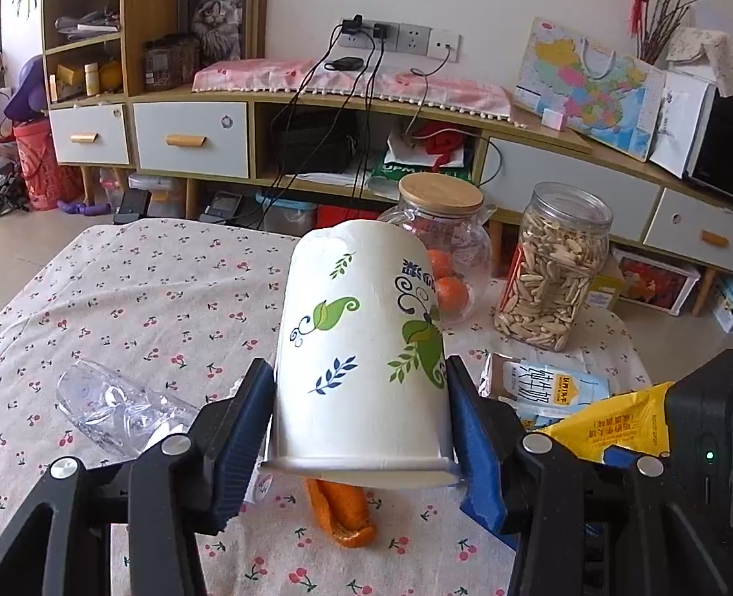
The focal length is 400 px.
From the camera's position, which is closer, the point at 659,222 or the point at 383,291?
the point at 383,291

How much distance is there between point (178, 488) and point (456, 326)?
0.354 meters

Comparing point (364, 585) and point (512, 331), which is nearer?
point (364, 585)

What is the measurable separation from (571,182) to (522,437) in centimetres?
89.2

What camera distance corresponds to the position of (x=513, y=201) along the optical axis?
33.78 inches

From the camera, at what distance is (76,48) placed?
815 mm

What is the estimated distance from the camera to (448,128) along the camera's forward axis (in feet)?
2.521

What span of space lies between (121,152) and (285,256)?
0.852 meters

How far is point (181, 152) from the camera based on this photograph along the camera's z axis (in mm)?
912

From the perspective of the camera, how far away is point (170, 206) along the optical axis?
1.040m

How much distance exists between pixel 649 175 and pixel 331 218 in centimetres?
81.9

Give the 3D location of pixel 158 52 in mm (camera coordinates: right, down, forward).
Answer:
(-571, -663, 830)

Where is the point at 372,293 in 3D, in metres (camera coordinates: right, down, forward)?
(0.002, -0.001, 0.109)

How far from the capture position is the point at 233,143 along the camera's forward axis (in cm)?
87.7

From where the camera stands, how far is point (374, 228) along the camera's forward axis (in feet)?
0.415

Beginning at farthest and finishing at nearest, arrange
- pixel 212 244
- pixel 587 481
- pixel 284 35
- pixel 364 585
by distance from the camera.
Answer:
1. pixel 284 35
2. pixel 212 244
3. pixel 364 585
4. pixel 587 481

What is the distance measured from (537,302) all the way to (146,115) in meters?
1.015

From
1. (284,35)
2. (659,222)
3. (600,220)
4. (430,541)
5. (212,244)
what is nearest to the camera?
(430,541)

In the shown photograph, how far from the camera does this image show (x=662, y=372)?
0.782 m

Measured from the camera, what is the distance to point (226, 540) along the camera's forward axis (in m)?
0.210

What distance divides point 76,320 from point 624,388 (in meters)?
0.577

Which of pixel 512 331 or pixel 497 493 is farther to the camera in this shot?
pixel 512 331

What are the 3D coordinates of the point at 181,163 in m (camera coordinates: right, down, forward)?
(-0.491, -0.351, 0.932)
